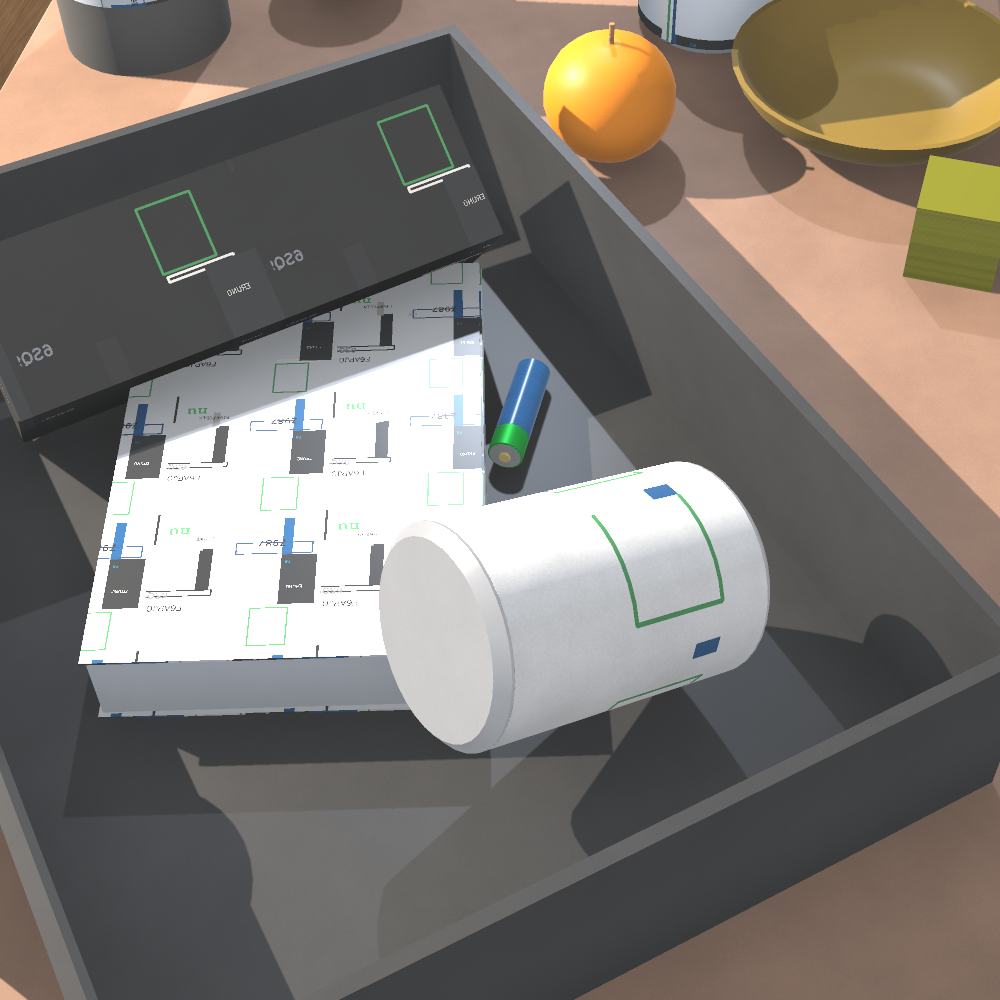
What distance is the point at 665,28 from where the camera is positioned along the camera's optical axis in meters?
0.844

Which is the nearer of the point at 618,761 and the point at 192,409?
the point at 618,761

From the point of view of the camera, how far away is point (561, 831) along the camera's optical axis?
0.545m

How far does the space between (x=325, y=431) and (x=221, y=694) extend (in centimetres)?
11.2

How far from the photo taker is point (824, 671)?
1.921ft

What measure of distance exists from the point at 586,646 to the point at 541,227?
0.930ft

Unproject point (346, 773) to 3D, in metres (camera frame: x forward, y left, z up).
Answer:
(0.562, 0.053, -0.094)

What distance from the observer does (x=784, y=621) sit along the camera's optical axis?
60.1 centimetres

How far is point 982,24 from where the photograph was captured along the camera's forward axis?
0.811 meters

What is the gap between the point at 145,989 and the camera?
51.1 centimetres

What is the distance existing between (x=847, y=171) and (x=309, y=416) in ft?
1.017

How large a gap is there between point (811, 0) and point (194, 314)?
15.27 inches

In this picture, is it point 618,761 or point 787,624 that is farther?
point 787,624

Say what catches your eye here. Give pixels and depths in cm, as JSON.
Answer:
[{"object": "battery", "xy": [519, 413], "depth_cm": 65.6}, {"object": "can", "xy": [571, 602], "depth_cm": 48.8}]

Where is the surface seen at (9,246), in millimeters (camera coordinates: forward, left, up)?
(612, 184, 95)

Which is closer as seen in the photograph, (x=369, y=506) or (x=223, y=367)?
(x=369, y=506)

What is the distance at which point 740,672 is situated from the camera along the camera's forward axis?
586mm

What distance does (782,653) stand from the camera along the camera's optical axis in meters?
0.591
